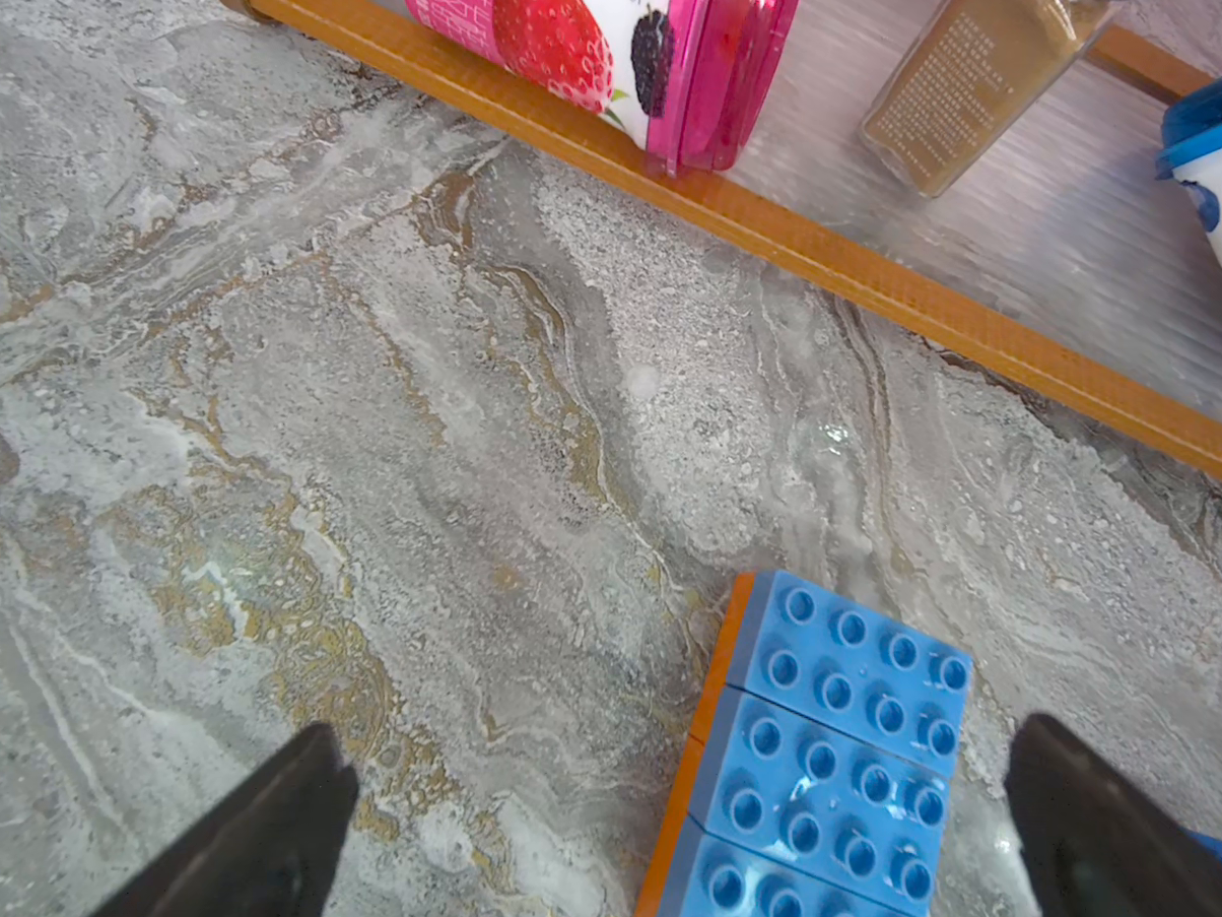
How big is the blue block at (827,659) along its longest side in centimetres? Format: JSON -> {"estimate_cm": 7}
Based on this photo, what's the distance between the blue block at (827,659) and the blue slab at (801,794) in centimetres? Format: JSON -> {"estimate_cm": 3}
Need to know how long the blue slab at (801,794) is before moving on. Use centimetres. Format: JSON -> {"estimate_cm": 7}
